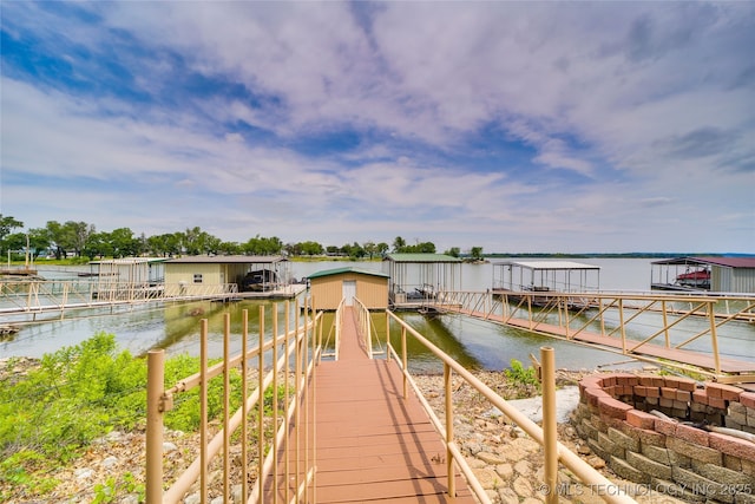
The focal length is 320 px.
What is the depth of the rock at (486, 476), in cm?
405.3
